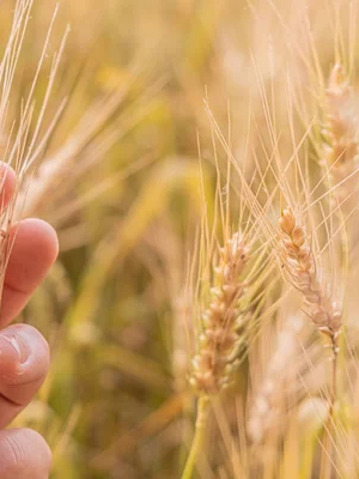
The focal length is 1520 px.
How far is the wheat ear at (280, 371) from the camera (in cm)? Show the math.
Opposite edges: (302, 315), (252, 441)
Physical size ≈ 6.1 cm
Size in the image = √((302 − 252)² + (441 − 315)²) = 136 px
Depth = focal length × physical size / size in the image = 1520 × 6.1 / 136 = 68.2 cm
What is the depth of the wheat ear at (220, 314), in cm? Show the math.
Opposite edges: (241, 232), (202, 396)
Physical size ≈ 6.6 cm
Size in the image = √((241 − 202)² + (396 − 232)²) = 169 px
Depth = focal length × physical size / size in the image = 1520 × 6.6 / 169 = 59.4 cm
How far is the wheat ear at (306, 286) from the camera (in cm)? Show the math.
Opposite edges: (280, 216), (336, 348)
Physical size ≈ 5.3 cm
Size in the image = √((336 − 280)² + (348 − 216)²) = 143 px
Depth = focal length × physical size / size in the image = 1520 × 5.3 / 143 = 56.3 cm
